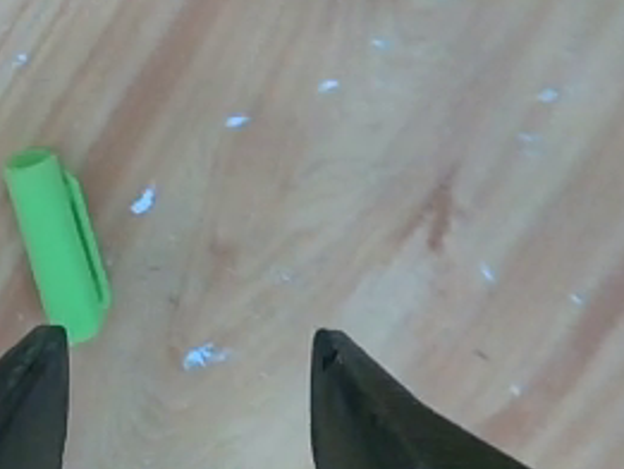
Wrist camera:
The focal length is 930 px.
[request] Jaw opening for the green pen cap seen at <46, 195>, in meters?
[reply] 0.015 m
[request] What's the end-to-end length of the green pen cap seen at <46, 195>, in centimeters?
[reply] 4.3 cm
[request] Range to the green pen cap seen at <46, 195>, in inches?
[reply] 7.3 in
